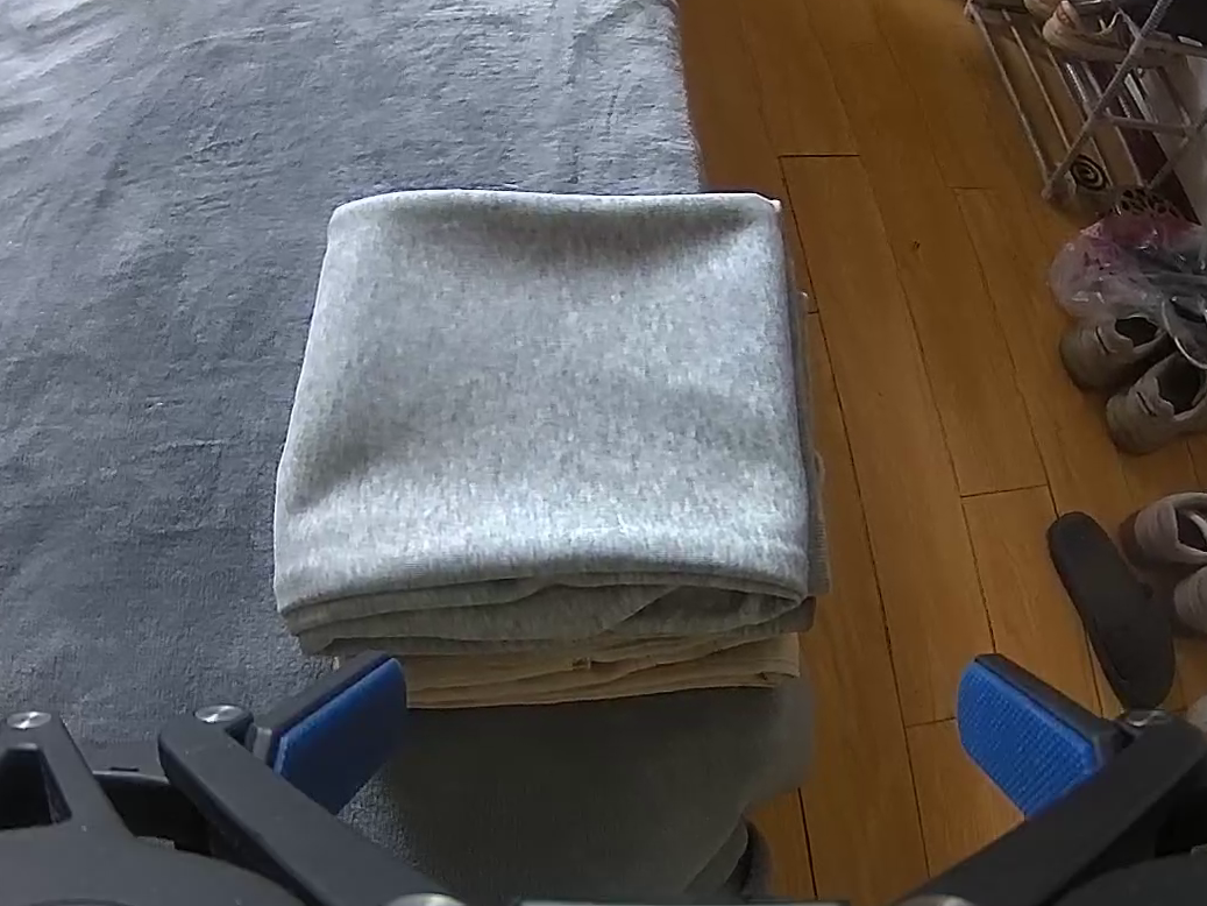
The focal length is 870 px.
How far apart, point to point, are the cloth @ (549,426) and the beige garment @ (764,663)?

roughly 0.15 m

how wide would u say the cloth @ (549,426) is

roughly 0.22 m

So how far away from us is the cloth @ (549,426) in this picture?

roughly 0.37 m

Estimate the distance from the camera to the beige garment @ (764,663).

roughly 0.39 m

